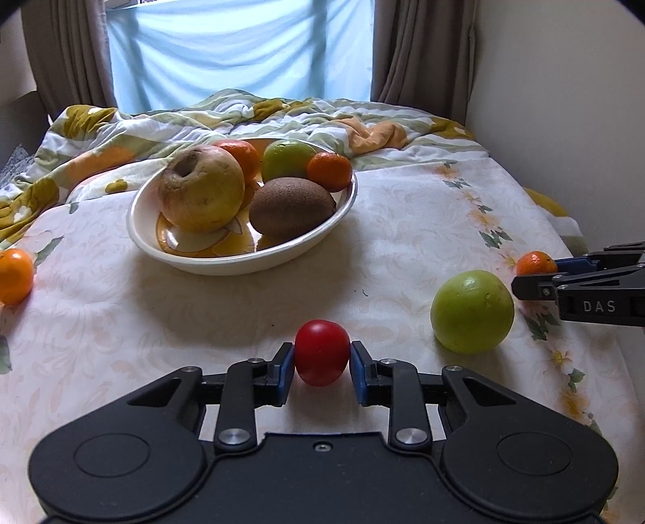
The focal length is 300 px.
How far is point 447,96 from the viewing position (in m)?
1.09

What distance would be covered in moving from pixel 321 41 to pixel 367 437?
4.910ft

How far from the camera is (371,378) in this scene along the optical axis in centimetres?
10.3

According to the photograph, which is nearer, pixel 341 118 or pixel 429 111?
pixel 341 118

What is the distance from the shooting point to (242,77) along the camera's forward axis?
3.730ft

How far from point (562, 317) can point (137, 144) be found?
3.145 ft

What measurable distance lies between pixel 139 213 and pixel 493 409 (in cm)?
26.5

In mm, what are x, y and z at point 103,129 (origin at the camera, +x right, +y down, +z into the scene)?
(-690, -478, 667)

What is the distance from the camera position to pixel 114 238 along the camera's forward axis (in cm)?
23.5

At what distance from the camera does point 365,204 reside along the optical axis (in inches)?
10.55

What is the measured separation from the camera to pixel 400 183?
297 millimetres

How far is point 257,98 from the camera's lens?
3.300ft

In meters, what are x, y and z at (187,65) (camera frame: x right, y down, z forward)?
(-0.638, -1.022, 1.043)

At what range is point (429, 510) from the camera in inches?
1.55

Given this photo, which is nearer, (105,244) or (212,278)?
(212,278)

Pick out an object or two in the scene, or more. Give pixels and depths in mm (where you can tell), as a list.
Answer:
- curtained window (238, 48)
- yellowish apple (200, 188): 186 mm
- kiwi (291, 206): 197 mm
- orange (238, 155)
- small mandarin (329, 171): 215 mm
- loose mandarin (14, 276)

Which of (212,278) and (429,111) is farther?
(429,111)

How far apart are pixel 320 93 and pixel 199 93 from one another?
589 millimetres
